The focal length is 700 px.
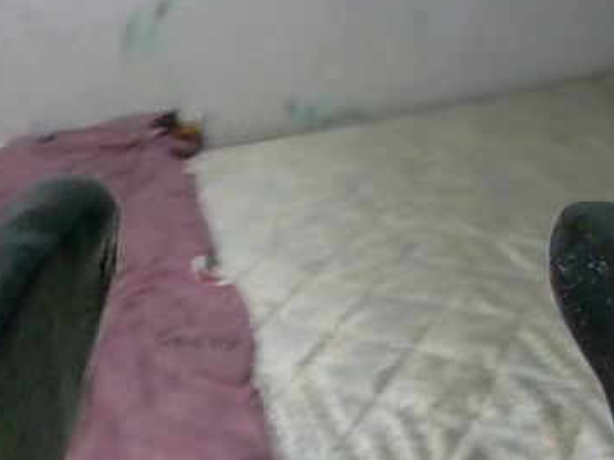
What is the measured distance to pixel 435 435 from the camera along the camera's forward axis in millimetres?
661

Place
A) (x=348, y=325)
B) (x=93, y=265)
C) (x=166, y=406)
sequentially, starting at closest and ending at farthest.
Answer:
1. (x=93, y=265)
2. (x=166, y=406)
3. (x=348, y=325)

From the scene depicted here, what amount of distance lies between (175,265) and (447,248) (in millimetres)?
367

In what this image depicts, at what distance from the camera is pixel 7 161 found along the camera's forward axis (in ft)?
4.142

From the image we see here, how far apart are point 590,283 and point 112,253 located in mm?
67

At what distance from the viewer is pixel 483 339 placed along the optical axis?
776mm

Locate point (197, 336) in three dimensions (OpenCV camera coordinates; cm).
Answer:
(-12.7, 12.1, 81.6)

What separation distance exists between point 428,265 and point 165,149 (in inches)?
24.24

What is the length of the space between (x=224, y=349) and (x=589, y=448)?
14.91 inches

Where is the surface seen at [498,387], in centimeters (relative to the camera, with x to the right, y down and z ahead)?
(18.8, 15.4, 70.7)

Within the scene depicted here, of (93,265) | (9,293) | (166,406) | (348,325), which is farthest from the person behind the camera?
(348,325)

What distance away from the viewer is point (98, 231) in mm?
94

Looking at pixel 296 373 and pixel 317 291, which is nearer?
pixel 296 373

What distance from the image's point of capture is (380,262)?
3.105 ft

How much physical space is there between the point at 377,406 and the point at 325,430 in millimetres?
57

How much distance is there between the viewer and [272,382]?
2.465 ft

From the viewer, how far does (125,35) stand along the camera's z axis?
131.4cm

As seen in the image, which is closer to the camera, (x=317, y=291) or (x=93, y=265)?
(x=93, y=265)

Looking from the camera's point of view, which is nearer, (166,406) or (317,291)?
(166,406)

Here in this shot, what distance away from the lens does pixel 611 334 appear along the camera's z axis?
9.0 centimetres

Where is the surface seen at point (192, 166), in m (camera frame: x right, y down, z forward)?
(-0.223, -0.123, 1.344)

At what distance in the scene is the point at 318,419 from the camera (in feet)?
2.276

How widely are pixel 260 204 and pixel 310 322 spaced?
1.173 ft
